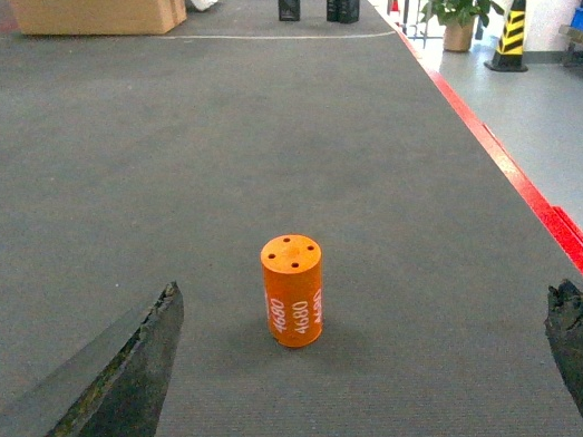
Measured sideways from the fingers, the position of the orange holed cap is 2.9 centimeters left.
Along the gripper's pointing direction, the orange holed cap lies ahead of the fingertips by 18.5 centimeters.
